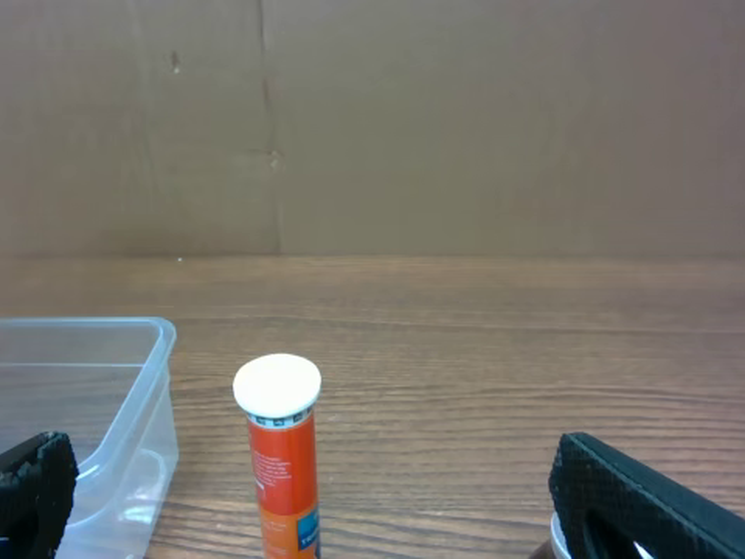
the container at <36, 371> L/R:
left
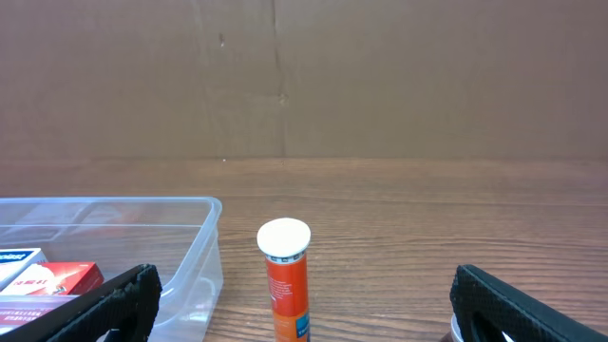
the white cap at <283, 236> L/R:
left
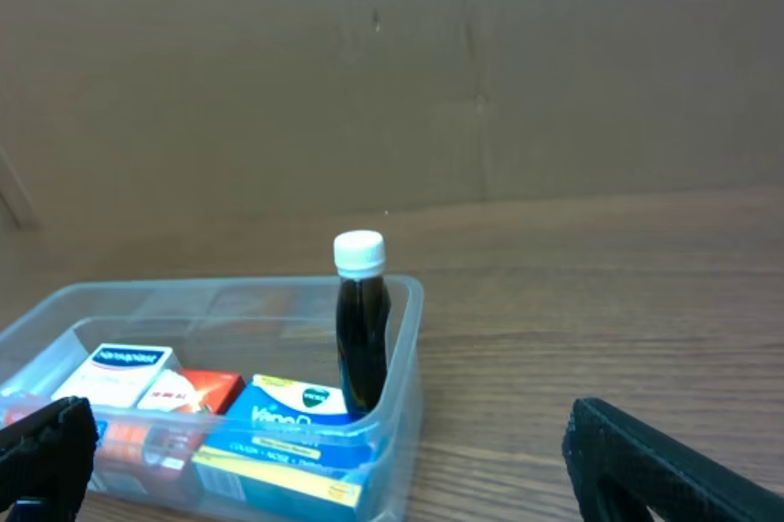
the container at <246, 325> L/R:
left
